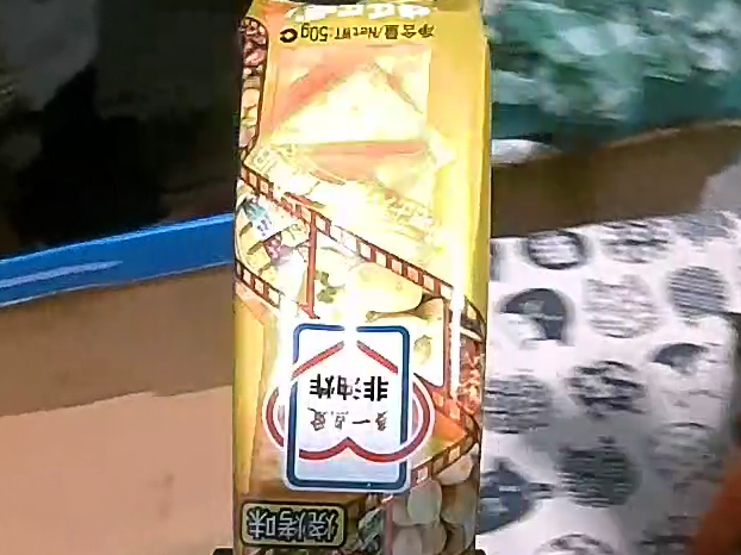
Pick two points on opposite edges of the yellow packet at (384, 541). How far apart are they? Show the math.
True size ≈ 3.4 cm
Edges: (236, 540), (473, 543)
Size in the image = √((473 − 236)² + (543 − 540)²) = 237 px
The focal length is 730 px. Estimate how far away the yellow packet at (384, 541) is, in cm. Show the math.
Depth = focal length × true size ÷ size in the image = 730 × 3.4 ÷ 237 = 10.5 cm
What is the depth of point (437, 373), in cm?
10.4
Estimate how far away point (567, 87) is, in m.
0.452
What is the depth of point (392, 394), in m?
0.103
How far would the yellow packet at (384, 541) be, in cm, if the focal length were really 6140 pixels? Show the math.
Depth = focal length × true size ÷ size in the image = 6140 × 3.4 ÷ 237 = 88.1 cm
